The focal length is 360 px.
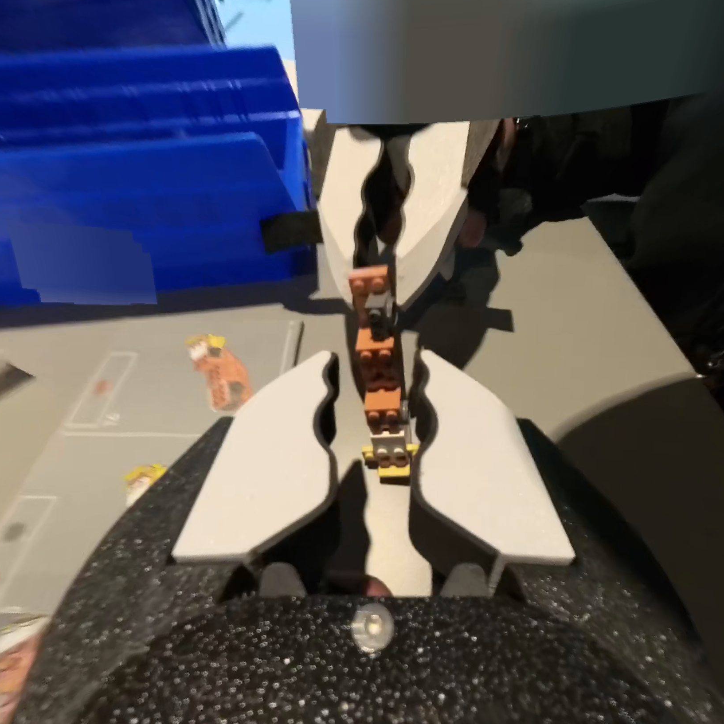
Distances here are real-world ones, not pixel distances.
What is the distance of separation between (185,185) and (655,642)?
0.269 m

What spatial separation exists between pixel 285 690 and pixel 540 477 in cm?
5.9

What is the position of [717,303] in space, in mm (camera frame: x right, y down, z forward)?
(211, -34, 204)

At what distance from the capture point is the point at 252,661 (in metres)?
0.044

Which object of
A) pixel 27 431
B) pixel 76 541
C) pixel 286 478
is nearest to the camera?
pixel 286 478

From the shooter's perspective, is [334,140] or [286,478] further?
[334,140]

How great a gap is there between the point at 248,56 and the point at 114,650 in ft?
1.414

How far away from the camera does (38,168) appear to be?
209 millimetres

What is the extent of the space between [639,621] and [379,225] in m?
0.197

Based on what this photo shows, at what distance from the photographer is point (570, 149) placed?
284 mm

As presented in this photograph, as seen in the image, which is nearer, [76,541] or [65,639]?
[65,639]

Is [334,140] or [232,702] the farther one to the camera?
[334,140]

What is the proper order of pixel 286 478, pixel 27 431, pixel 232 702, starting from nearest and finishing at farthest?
pixel 232 702, pixel 286 478, pixel 27 431

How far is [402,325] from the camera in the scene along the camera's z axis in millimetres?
251

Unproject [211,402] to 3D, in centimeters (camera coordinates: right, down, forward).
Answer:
(-8.7, 2.5, 21.3)

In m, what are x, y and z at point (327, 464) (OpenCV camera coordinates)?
(-0.007, 0.023, 0.078)

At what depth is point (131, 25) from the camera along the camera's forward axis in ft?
1.542

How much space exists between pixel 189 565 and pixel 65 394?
22.5 centimetres

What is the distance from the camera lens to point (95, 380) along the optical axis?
0.751ft

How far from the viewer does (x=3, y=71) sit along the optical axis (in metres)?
0.336

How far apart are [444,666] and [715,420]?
239 mm

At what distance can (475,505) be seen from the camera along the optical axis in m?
0.068

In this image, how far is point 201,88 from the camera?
352 mm
